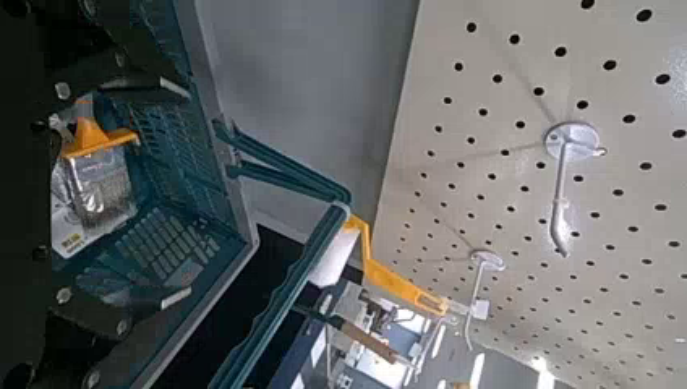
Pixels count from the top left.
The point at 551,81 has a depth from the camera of 23.4cm.
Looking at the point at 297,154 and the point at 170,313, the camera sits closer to the point at 170,313.
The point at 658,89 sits 21.0cm from the camera.
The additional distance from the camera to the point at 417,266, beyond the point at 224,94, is 20.6cm.
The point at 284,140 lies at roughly 46.6cm from the camera.
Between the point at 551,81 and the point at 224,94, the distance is 22.8cm.
